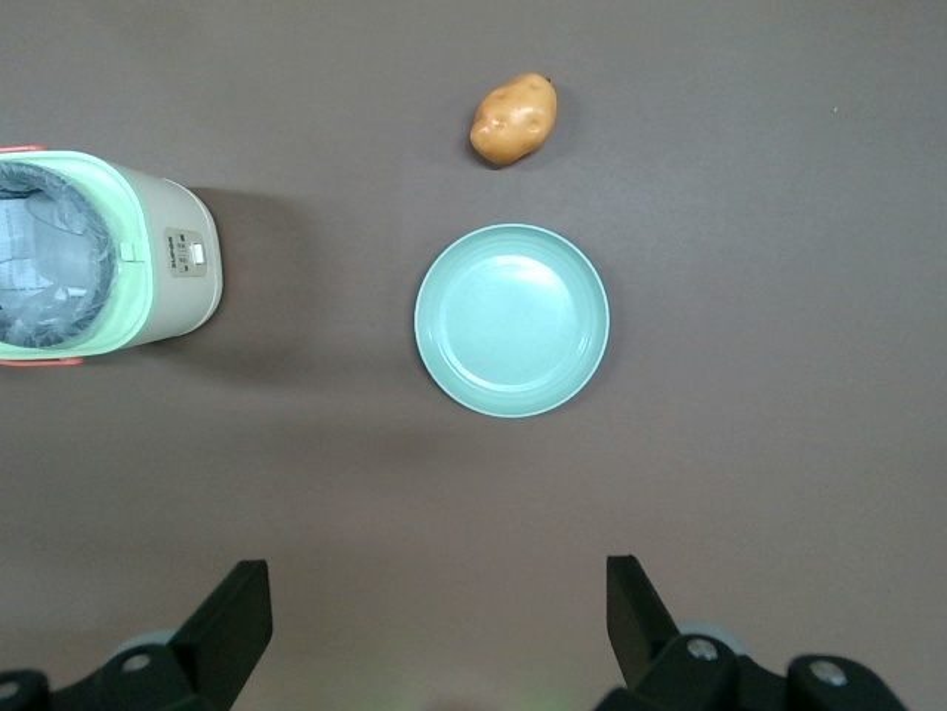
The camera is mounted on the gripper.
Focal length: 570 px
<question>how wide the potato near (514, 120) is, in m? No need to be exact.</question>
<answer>Roughly 0.09 meters.</answer>
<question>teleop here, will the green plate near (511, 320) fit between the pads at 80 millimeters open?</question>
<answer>nope</answer>
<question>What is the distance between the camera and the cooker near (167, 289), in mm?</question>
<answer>Maybe 482 millimeters.</answer>
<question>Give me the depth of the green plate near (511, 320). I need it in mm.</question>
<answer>It's about 595 millimeters away.</answer>
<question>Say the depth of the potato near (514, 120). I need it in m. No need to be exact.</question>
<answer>0.53 meters from the camera.</answer>
